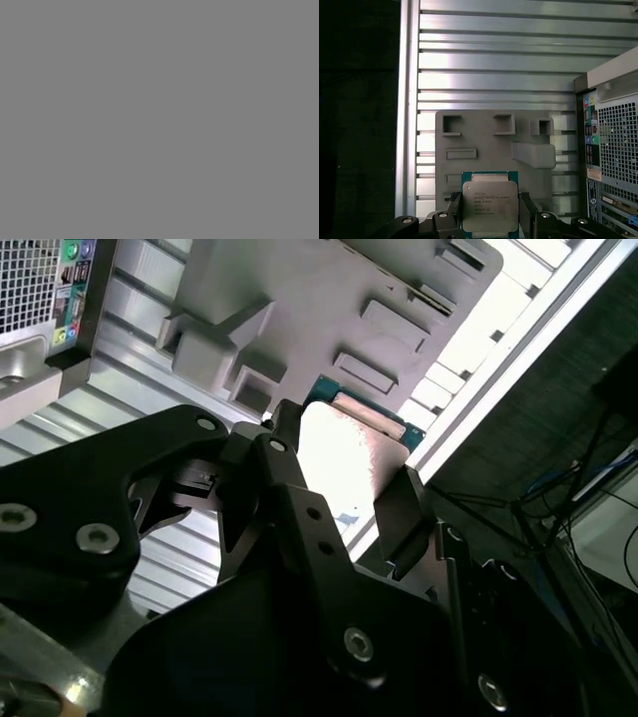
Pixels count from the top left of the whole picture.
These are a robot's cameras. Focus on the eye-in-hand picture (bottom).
> Depth of the cpu at pixel <343, 453> from the viewer (centimetres)? Answer in JSON.
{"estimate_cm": 14.6}
> Could you work out the distance between pixel <582, 289> and pixel <151, 541> (centimetres)? Answer in JSON.
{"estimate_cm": 50.7}
> What's the distance to pixel <438, 479> from the camera position (centimetres)? Answer in JSON.
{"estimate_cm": 136.5}
> How far back from the lens is pixel <336, 466> (centimetres)? Answer in JSON.
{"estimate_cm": 14.9}
> depth of pixel <123, 327>
Use centimetres. Answer in JSON.
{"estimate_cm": 35.5}
> What distance is pixel <242, 653> from the camera at (centimetres)? Answer in JSON.
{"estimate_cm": 6.3}
> If I'm looking through this camera, how far away is pixel <151, 541> (centimetres)? Answer in JSON.
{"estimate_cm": 49.2}
